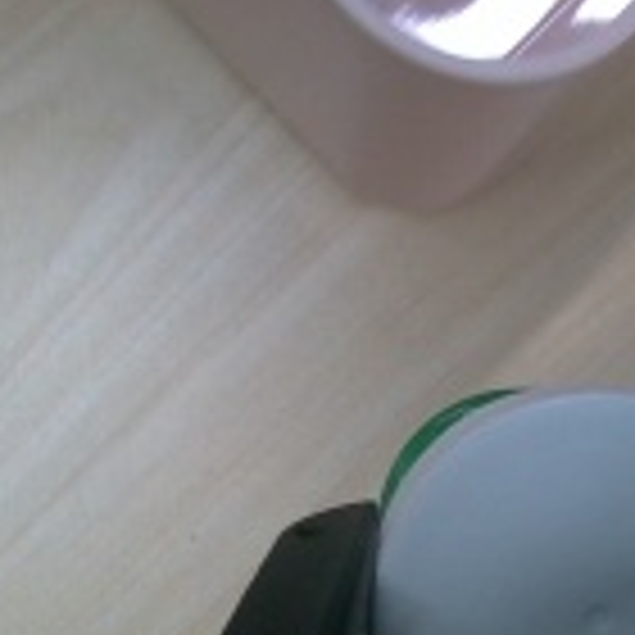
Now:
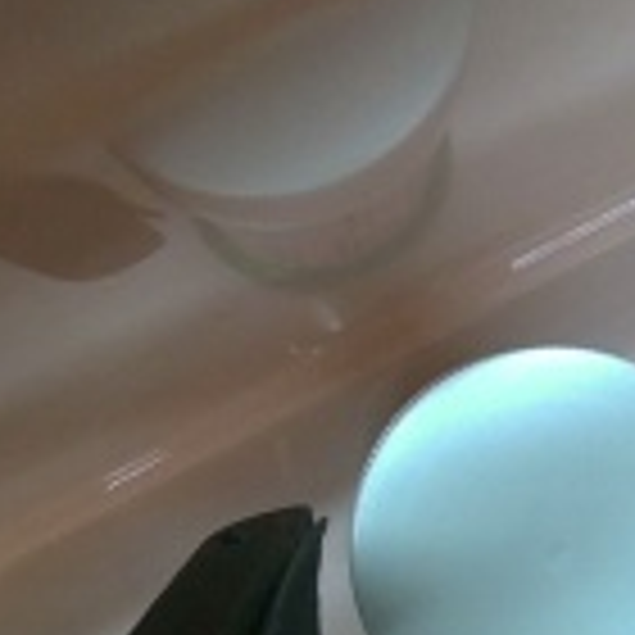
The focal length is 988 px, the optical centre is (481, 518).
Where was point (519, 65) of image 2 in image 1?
out of view
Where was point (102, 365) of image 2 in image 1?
out of view
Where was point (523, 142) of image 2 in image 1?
out of view
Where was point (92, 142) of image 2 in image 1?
out of view
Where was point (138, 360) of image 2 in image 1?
out of view
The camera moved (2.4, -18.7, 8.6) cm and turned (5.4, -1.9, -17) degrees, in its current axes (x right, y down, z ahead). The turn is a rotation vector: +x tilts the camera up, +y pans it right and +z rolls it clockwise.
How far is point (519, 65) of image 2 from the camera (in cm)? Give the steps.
Match in image 1: out of view, so can't triangulate
Depth ≈ 14.3 cm
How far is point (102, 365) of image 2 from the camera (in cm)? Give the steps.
Match in image 1: out of view, so can't triangulate
Depth ≈ 14.2 cm
